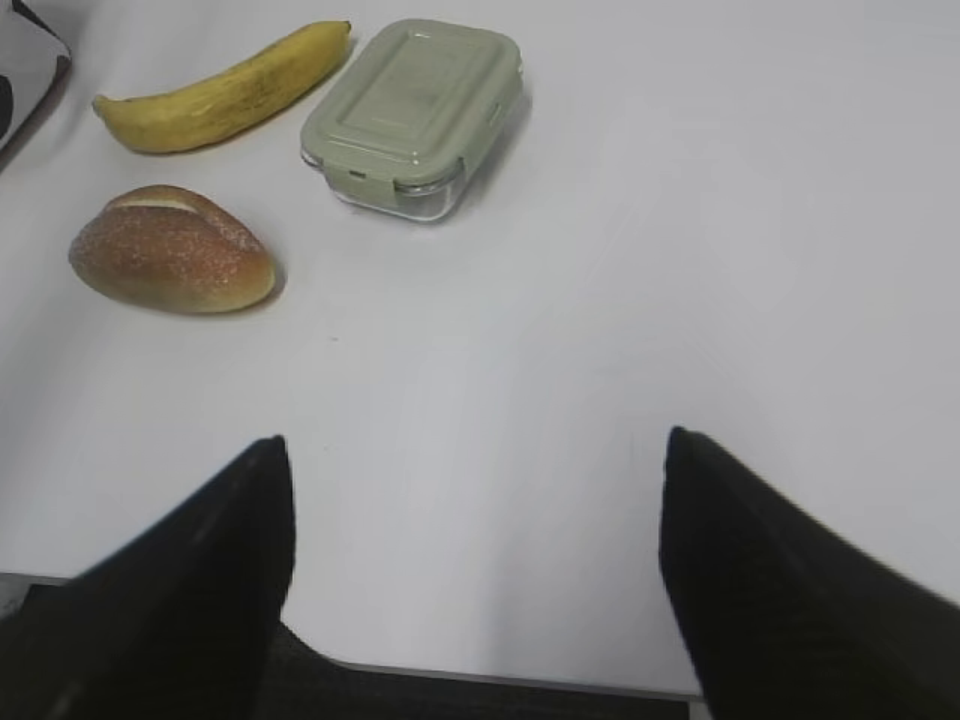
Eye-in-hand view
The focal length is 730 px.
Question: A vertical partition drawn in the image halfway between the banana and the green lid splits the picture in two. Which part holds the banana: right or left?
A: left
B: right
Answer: A: left

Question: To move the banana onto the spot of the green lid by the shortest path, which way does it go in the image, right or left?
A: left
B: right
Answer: B: right

